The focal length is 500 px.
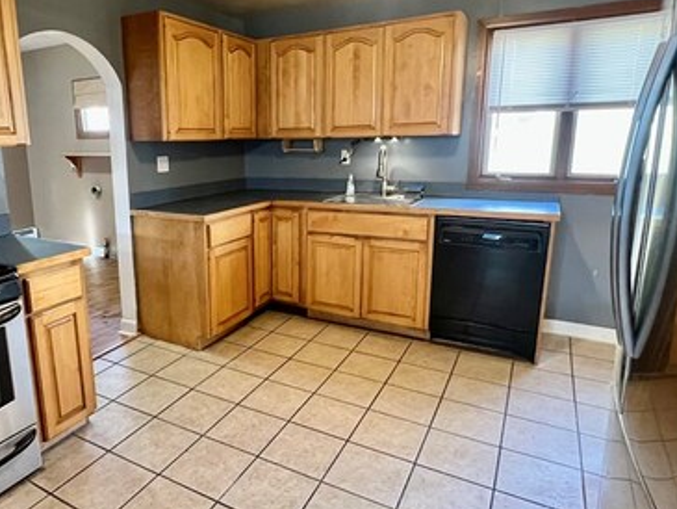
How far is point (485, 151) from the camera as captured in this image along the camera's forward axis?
3701 millimetres

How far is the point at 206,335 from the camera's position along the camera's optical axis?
3166 millimetres

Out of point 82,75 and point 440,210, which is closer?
point 440,210

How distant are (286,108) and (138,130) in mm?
1199

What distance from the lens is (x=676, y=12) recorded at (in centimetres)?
142

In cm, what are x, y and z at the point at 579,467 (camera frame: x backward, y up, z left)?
(-235, -89, -98)

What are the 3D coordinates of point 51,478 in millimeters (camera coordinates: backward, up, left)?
(-1942, -941, 1215)

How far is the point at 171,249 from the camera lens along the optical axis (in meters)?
3.11

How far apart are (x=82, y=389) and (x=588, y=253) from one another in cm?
320

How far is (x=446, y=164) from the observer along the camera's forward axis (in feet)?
12.5

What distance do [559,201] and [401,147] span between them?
1.12m

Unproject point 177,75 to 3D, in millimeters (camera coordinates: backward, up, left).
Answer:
(-3026, 1158, 1051)

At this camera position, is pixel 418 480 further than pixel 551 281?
No

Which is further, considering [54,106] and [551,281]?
[54,106]

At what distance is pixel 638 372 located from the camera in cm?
135

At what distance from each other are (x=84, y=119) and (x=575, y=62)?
4.24m

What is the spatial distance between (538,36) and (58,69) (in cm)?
429

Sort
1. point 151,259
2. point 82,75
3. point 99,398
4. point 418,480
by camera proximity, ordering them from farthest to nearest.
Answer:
point 82,75, point 151,259, point 99,398, point 418,480

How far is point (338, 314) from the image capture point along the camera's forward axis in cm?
368

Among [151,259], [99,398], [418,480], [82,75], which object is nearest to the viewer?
[418,480]

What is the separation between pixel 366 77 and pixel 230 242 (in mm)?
1498

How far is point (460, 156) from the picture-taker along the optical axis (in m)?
3.75

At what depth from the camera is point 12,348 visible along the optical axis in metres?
1.74
